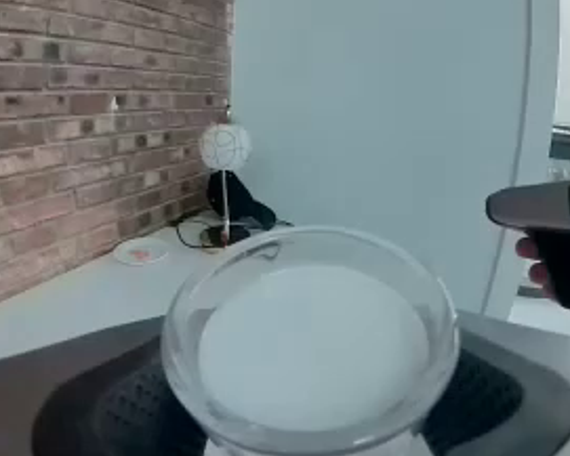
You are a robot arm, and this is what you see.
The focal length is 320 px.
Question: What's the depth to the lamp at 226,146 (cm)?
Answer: 72.9 cm

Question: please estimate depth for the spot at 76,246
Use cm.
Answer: 74.9 cm

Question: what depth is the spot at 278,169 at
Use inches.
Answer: 46.5 in

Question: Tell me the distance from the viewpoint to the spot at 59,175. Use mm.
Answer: 660 mm

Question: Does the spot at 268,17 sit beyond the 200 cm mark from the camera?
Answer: No

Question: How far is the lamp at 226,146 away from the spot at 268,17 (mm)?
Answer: 638 mm

